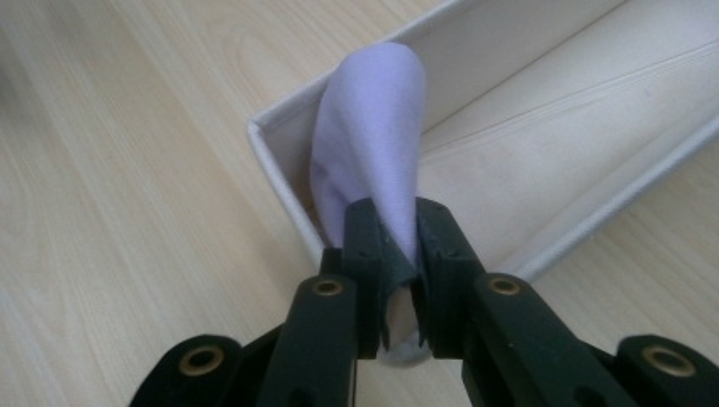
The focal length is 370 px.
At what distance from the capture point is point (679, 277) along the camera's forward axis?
0.668 feet

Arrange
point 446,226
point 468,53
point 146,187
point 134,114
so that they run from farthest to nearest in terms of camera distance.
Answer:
point 134,114, point 146,187, point 468,53, point 446,226

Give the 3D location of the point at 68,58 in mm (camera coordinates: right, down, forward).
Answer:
(-224, -112, 282)

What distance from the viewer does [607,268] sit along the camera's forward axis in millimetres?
207

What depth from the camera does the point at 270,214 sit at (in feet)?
0.746

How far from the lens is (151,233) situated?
22.8 centimetres

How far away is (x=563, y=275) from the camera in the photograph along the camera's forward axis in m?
0.206

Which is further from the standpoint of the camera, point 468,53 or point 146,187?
point 146,187

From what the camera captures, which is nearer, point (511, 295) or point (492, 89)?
point (511, 295)

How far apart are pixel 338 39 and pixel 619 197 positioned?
0.218m

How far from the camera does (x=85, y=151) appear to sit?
0.826 ft

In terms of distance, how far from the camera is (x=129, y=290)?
0.216m

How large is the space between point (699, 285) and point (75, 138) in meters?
0.400

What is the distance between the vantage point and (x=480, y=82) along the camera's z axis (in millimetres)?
228

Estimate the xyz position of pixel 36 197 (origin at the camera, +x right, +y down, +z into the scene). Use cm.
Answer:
(-21.3, -0.4, 24.2)

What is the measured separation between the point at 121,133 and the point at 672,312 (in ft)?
1.169

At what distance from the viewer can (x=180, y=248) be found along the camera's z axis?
22.3 centimetres

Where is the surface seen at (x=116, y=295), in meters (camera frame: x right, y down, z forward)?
(-0.143, 0.055, 0.215)

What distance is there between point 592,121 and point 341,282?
9.22 inches

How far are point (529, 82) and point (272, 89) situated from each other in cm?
17.7

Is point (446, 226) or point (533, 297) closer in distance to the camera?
point (533, 297)

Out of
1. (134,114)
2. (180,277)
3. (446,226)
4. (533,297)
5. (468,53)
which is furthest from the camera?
(134,114)

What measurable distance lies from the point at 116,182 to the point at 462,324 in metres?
0.249
